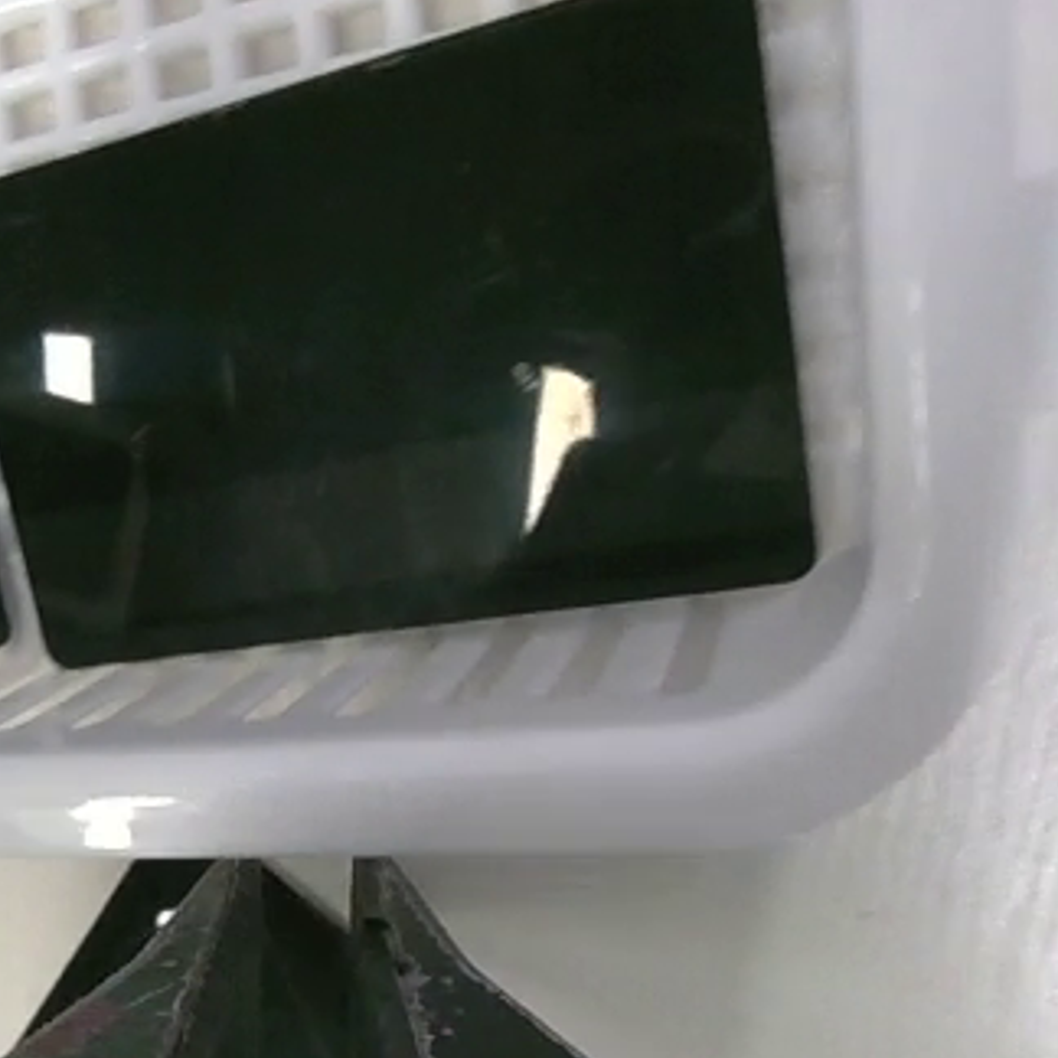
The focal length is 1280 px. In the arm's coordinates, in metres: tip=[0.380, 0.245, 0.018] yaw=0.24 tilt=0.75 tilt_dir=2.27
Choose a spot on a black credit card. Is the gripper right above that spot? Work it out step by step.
Black credit card: pixel (409, 341)
Spot straight below the gripper: (316, 879)
Error right in the image: about 0.013 m
Error up in the image: about 0.061 m
Image right, in the arm's axes = (cos(yaw), sin(yaw)) = (cos(0.24), sin(0.24)) = (0.971, 0.238)
Image up, in the arm's axes = (-sin(yaw), cos(yaw)) = (-0.238, 0.971)
Move = error right * image right + error up * image up = 0.013 * (0.971, 0.238) + 0.061 * (-0.238, 0.971) = (-0.002, 0.062) m
Target = tip + move = (0.380, 0.245) + (-0.002, 0.062) = (0.378, 0.307) m
Length of the move = sqrt((-0.002)^2 + 0.062^2) = 0.062 m
Lined up (within 0.02 m)? 0.062 >= 0.02, so no
